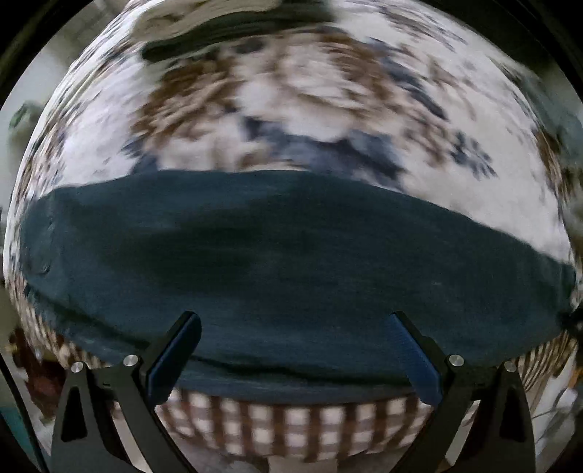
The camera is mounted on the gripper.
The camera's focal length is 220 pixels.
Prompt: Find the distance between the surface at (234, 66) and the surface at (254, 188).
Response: around 21.2 cm

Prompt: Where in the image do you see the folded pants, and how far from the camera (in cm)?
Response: (291, 262), 18.5 cm

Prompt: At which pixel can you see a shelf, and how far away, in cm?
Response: shelf not found

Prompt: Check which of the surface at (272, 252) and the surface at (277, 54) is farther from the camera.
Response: the surface at (277, 54)

